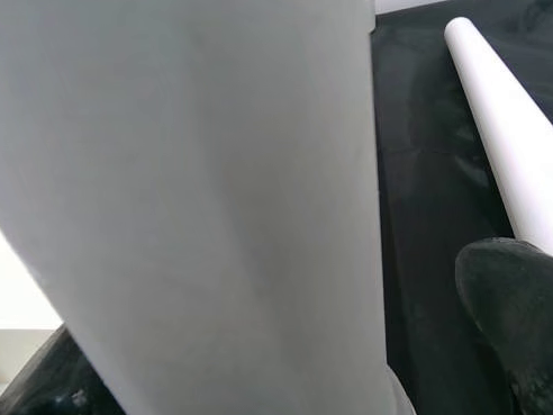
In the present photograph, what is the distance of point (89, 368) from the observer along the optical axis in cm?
6.5

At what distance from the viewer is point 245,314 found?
59mm

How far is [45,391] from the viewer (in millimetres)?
62

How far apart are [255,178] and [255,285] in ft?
0.046

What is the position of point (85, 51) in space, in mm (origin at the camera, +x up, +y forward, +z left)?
(15, 46, 19)

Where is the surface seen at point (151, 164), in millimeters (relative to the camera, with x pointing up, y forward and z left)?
(5, 51, 14)

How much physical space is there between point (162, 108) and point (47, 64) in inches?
0.45

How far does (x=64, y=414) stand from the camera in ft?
0.200

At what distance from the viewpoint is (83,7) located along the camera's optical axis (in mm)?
44

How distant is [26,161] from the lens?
5.2 cm

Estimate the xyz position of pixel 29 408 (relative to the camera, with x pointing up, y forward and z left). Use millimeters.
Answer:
(-26, 60, 32)

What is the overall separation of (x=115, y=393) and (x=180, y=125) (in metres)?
0.042

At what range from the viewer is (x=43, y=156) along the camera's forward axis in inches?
2.00

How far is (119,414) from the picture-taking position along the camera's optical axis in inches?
2.62

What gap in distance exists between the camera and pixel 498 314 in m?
0.078

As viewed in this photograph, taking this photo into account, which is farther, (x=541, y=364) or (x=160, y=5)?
(x=541, y=364)

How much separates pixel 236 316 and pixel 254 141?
23 millimetres

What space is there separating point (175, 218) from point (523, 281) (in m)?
0.057

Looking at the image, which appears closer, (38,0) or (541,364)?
(38,0)

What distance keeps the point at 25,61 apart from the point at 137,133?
0.040 ft
